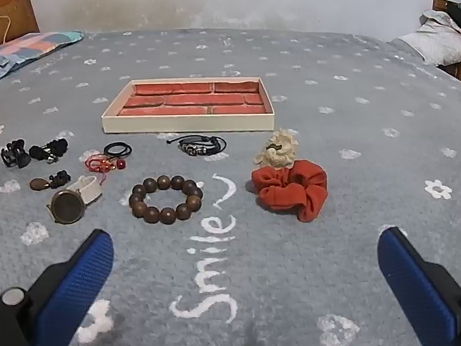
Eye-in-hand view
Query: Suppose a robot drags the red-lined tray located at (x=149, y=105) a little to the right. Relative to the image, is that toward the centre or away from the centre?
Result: toward the centre
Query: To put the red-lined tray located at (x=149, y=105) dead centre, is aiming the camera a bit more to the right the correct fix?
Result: no
